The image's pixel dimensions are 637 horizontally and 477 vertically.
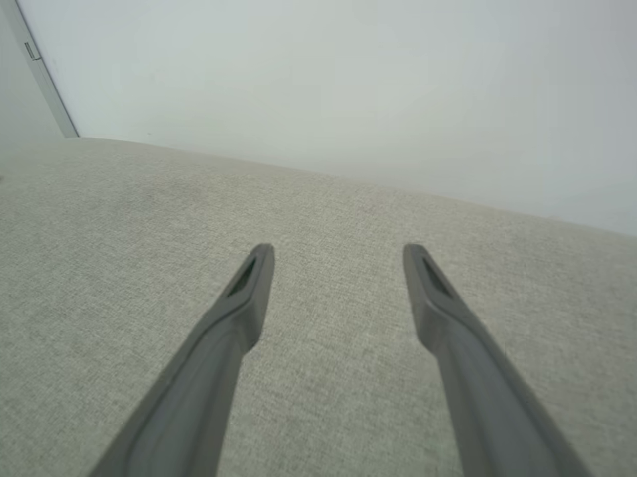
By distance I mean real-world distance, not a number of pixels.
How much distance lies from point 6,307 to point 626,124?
0.58 m

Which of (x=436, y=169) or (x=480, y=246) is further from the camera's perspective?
(x=436, y=169)

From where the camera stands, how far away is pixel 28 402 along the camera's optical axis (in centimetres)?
15.3

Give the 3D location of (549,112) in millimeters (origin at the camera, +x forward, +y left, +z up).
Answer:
(364, -274, 150)

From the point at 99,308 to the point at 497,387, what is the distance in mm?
214

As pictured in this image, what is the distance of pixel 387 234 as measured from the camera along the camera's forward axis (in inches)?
9.70

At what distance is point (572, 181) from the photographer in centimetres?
39.2

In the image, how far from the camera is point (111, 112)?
734 mm

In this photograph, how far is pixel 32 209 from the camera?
304 millimetres

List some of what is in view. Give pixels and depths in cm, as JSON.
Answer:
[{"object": "pale wall", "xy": [375, 79], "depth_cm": 43.6}]

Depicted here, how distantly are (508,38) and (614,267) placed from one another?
0.28 m

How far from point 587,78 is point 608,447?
380mm

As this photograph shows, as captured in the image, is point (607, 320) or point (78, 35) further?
point (78, 35)

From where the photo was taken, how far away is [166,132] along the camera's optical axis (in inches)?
26.99

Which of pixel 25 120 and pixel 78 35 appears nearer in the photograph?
pixel 78 35

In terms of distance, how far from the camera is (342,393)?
0.15 metres

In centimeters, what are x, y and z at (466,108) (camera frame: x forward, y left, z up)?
(40.4, -19.0, 16.8)

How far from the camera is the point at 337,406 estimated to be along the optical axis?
143 mm
